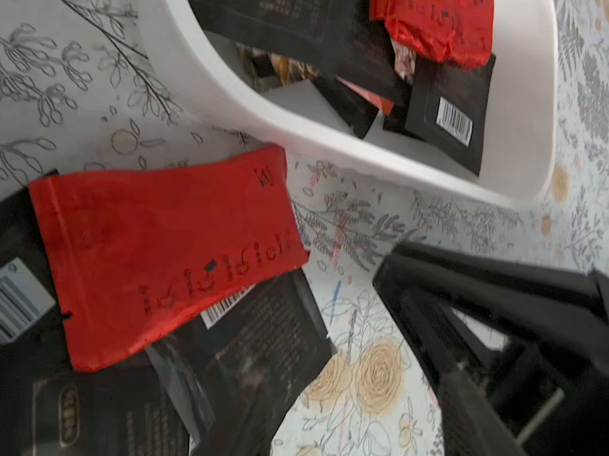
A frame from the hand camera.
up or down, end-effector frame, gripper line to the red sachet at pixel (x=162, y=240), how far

Up 0.009 metres

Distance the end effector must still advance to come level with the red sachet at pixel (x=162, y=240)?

0.046 metres

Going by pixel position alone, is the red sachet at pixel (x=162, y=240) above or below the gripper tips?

Above

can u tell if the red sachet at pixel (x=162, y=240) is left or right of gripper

Left

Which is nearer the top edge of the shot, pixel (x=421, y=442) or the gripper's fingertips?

The gripper's fingertips

